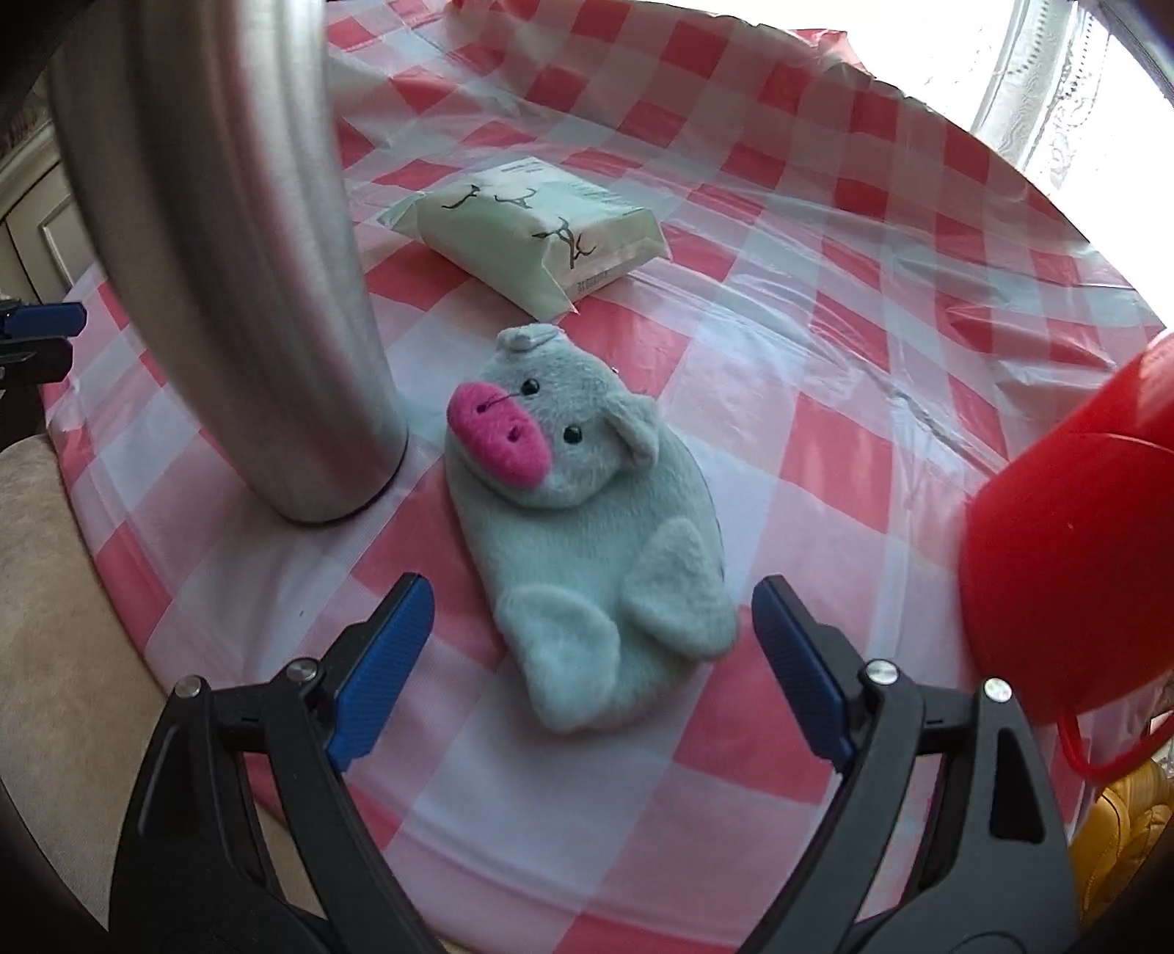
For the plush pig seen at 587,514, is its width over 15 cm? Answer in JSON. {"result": false}
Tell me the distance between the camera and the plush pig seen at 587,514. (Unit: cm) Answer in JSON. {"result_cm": 13.4}
